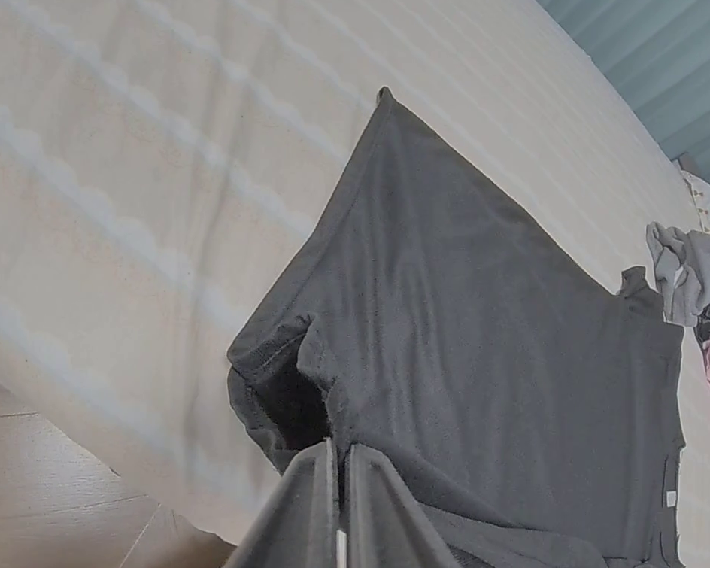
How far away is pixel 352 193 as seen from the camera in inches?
11.12

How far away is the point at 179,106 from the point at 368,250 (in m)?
0.164

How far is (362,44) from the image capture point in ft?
1.189

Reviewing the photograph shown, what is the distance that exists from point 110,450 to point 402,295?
8.03 inches

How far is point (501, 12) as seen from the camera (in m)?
0.678

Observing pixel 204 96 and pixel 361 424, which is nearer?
pixel 361 424

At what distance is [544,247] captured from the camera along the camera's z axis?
393mm

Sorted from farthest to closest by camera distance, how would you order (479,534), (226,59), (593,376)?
(593,376) → (226,59) → (479,534)

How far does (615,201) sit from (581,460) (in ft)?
1.555

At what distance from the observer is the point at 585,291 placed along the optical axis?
0.414m

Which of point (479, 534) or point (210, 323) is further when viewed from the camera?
point (479, 534)

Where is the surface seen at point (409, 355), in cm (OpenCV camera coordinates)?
(3.7, 4.8, 25.9)

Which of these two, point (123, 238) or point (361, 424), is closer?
point (123, 238)

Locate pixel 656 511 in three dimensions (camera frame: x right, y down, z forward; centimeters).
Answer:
(37.2, 28.7, 37.2)

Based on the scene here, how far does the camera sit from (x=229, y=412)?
0.635 feet

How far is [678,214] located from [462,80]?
34.76 inches

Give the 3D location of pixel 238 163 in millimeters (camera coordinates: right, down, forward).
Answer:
(-77, -79, 242)

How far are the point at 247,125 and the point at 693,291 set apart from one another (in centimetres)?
71.4

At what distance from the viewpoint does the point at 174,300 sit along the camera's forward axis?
19.5 centimetres

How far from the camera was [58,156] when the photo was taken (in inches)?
7.07

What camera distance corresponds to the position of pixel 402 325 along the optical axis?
10.42 inches

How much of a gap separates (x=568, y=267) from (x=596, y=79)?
904mm

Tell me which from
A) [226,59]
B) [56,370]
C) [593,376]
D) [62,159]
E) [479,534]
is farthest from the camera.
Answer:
[593,376]
